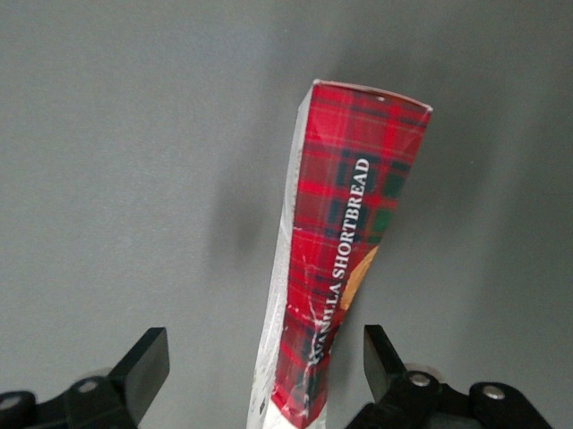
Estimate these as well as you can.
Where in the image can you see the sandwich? No sandwich in view
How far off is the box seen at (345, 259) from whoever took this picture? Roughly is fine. 11 centimetres
